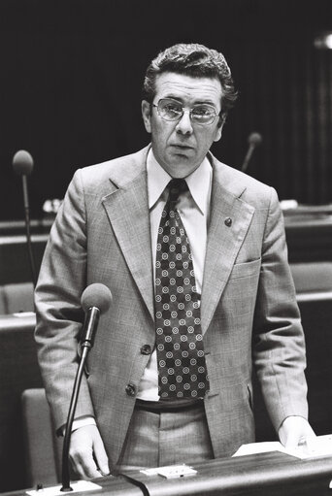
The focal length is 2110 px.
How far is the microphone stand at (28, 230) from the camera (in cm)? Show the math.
Edges: (23, 174), (33, 286)
True span ~ 28.7 cm
Span in the image = sqrt((33 - 23)**2 + (286 - 174)**2) = 112 px
Depth = focal length * true span / span in the image = 2110 * 28.7 / 112 = 540.7 cm
